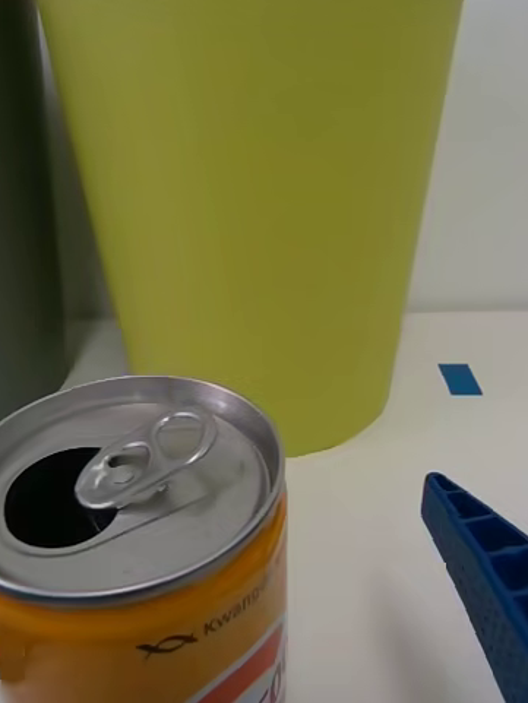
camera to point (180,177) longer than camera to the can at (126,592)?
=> yes
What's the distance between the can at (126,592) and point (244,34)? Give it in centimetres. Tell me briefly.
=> Around 18.5 cm.
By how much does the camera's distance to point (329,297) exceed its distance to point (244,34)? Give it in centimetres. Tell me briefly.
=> Close to 6.9 cm.
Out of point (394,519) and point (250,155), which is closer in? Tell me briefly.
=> Should be point (250,155).
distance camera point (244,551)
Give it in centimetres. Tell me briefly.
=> Depth: 7.8 cm.
